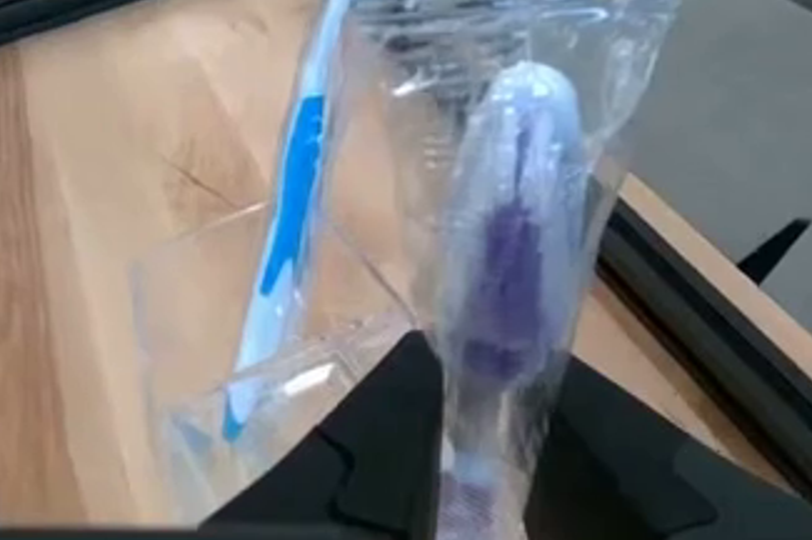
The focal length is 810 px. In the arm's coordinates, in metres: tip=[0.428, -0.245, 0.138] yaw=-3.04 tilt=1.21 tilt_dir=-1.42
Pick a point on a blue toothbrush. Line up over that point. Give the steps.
Blue toothbrush: pixel (311, 148)
Going straight down, the gripper lands: below the image
Gap right in the image: about -0.041 m
Gap up in the image: about 0.113 m
Image right, in the arm's axes = (cos(yaw), sin(yaw)) = (cos(-3.04), sin(-3.04)) = (-0.995, -0.101)
Image up, in the arm's axes = (-sin(yaw), cos(yaw)) = (0.101, -0.995)
Move = gap right * image right + gap up * image up = -0.041 * (-0.995, -0.101) + 0.113 * (0.101, -0.995) = (0.052, -0.108) m
Target = tip + move = (0.428, -0.245) + (0.052, -0.108) = (0.480, -0.353) m
Distance to move = sqrt(0.052^2 + (-0.108)^2) = 0.120 m
Lined up before the move (within 0.02 m)? 0.120 >= 0.02, so no
